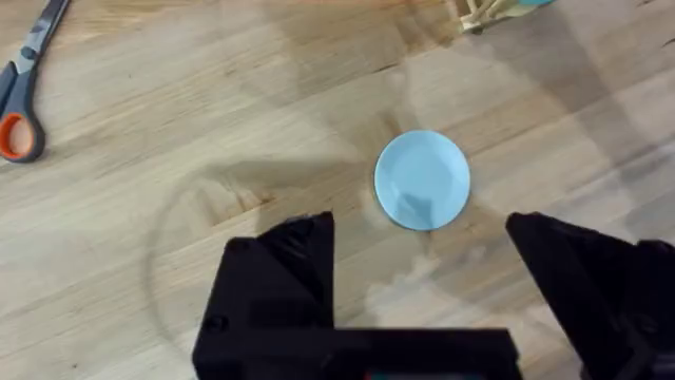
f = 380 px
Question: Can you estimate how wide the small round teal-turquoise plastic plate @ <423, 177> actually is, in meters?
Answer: 0.113 m.

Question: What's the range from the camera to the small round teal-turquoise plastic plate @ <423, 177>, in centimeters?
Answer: 44.3 cm.

